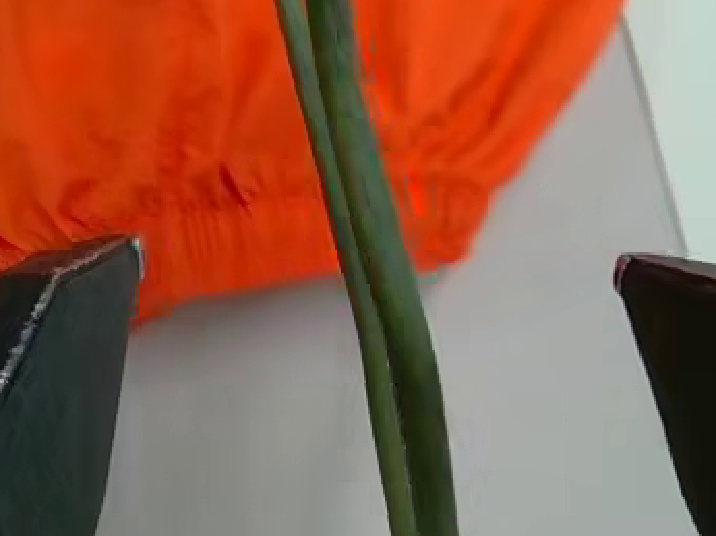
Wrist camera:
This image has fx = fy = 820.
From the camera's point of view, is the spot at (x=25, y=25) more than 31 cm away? No.
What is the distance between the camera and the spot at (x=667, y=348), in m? 0.091 m.
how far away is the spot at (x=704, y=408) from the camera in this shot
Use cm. 8.2 cm.
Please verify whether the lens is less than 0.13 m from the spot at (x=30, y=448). Yes.
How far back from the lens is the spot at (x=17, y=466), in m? 0.062 m.
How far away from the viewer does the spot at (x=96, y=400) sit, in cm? 8.1 cm.
